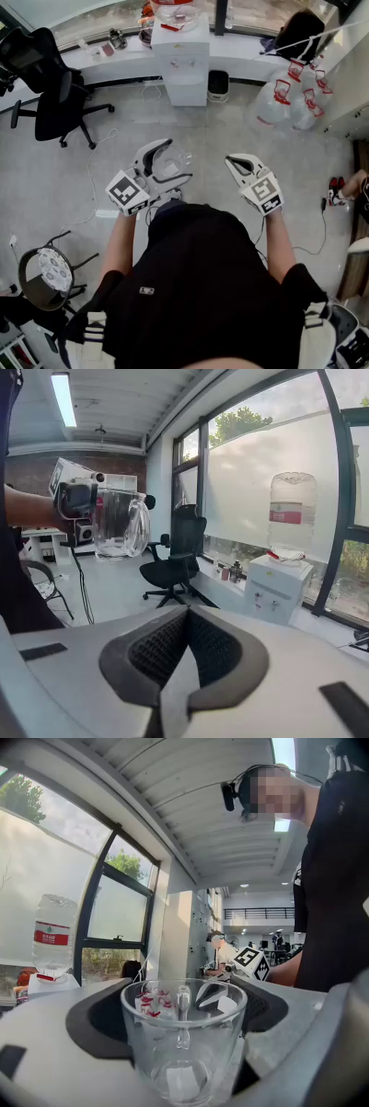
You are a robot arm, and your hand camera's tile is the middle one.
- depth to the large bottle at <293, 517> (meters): 0.52
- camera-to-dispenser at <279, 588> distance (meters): 0.60
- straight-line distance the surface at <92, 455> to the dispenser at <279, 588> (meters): 4.24
